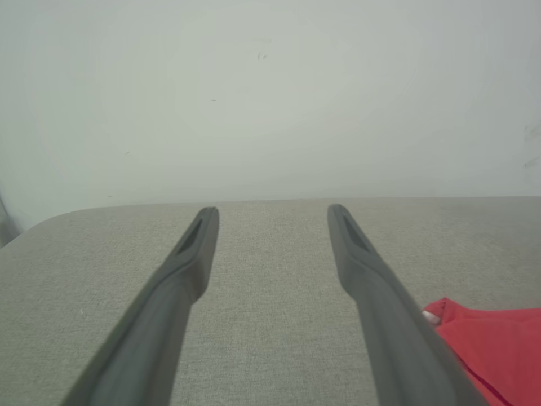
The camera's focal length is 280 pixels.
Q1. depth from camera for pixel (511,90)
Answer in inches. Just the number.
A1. 24.2

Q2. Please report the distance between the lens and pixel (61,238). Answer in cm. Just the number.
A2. 41.9

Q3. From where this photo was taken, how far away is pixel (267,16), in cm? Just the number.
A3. 53.8

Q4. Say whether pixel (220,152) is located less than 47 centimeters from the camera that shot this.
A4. nope

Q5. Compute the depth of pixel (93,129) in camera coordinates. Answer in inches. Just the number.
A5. 25.0

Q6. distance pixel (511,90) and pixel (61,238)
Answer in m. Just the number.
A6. 0.974

